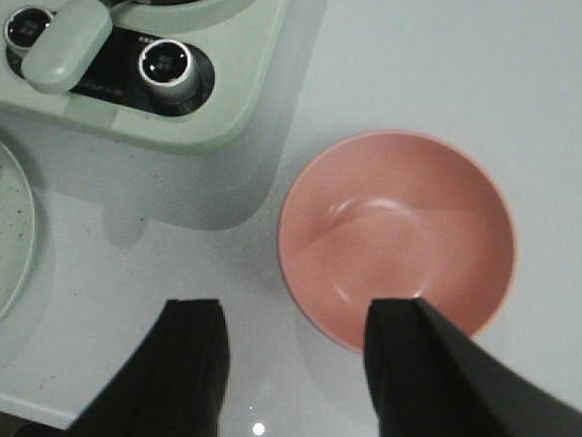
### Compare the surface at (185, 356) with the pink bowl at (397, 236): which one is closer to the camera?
the surface at (185, 356)

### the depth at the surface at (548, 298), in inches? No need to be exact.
13 in

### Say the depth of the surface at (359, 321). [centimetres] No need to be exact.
30 cm

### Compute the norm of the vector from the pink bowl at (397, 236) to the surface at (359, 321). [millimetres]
60 mm

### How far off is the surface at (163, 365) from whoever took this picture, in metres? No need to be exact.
0.08 m

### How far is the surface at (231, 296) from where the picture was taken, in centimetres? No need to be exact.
32 cm

